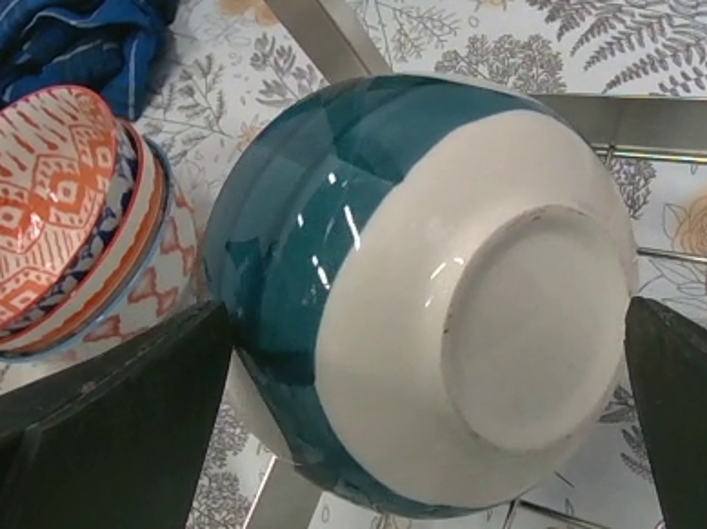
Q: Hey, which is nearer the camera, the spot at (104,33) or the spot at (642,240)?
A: the spot at (642,240)
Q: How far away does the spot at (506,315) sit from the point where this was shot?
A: 13.4cm
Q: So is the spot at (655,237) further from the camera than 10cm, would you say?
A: yes
